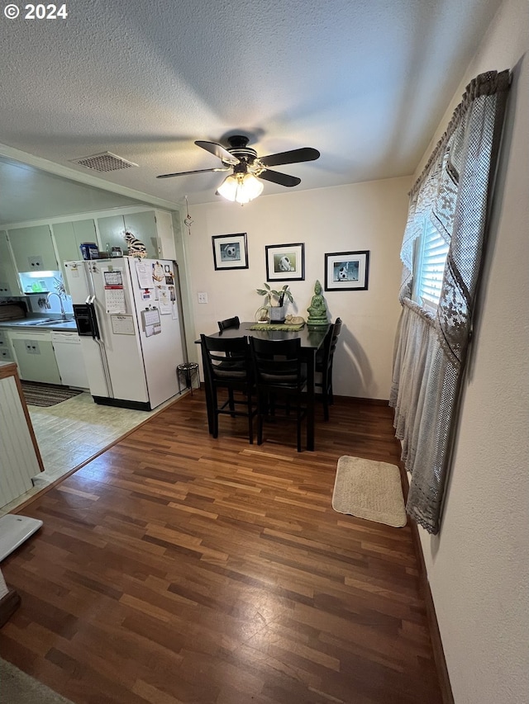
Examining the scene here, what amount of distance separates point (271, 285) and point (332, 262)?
755mm

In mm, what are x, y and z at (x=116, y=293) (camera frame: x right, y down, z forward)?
(-1587, -628, 2908)

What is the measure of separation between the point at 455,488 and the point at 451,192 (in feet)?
3.63

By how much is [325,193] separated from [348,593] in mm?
3297

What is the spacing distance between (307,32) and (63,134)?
1.54 meters

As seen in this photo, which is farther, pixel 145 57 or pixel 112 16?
pixel 145 57

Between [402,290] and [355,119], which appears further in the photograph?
[402,290]

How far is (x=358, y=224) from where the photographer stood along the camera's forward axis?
2883 mm

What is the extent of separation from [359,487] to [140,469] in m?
1.74

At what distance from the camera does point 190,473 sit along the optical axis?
2184 mm

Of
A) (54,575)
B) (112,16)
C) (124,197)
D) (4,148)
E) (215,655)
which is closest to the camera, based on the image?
(112,16)

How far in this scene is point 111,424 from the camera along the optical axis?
2980mm

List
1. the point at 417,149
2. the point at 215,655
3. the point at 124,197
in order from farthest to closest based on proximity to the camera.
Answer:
the point at 124,197 → the point at 417,149 → the point at 215,655

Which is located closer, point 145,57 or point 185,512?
point 145,57

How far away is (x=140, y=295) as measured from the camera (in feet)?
9.78

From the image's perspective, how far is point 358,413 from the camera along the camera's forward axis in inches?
119

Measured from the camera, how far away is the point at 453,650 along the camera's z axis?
951 mm

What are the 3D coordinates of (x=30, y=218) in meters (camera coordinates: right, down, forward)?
(-3.31, -1.89, 3.84)

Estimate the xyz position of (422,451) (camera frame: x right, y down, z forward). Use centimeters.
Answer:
(71, 45, 122)

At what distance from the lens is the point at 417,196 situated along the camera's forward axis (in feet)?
6.11

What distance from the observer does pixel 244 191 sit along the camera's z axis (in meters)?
1.86

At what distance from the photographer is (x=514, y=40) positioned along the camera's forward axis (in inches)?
31.6

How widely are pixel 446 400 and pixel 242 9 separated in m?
1.57
